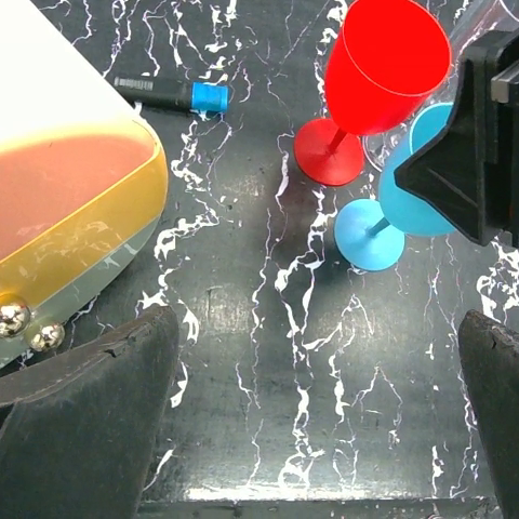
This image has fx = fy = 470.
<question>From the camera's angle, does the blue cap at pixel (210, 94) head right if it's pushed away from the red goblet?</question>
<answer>no</answer>
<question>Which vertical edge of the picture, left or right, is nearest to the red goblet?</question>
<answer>right</answer>
